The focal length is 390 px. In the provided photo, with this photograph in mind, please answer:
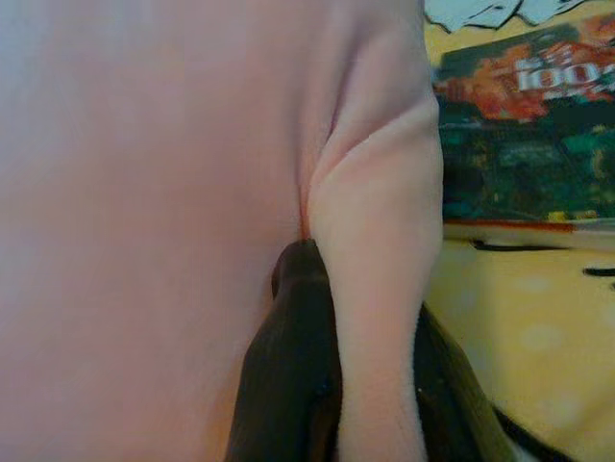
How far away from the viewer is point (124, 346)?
0.088 m

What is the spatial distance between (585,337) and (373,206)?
123 millimetres

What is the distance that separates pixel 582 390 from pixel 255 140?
0.461ft

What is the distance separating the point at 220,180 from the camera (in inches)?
4.09

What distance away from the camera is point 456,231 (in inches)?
7.82

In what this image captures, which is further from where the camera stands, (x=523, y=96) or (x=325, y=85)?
(x=523, y=96)

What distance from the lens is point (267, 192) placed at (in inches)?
4.08

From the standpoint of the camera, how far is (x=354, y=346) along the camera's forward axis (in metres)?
0.061

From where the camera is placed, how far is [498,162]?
8.47 inches

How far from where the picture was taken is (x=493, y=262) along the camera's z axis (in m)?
0.179

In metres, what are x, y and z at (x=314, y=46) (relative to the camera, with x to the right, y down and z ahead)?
(0.002, -0.052, 0.109)

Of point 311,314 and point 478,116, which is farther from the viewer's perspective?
point 478,116

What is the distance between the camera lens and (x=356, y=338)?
0.201 ft

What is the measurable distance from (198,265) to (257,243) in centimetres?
1.5

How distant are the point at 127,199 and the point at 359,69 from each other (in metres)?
0.072

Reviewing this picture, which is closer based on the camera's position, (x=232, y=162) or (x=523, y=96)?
(x=232, y=162)

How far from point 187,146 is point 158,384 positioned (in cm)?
6.0

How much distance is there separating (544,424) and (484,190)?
0.375 ft

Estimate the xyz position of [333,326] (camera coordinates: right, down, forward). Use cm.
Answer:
(0.4, 1.6, 6.3)

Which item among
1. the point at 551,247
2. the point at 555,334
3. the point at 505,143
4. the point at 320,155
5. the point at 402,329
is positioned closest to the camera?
the point at 402,329

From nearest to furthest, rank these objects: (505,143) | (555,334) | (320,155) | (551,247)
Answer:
(320,155) → (555,334) → (551,247) → (505,143)

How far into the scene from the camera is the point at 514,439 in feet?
0.436

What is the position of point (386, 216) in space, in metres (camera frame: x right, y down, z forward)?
(0.016, -0.002, 0.078)
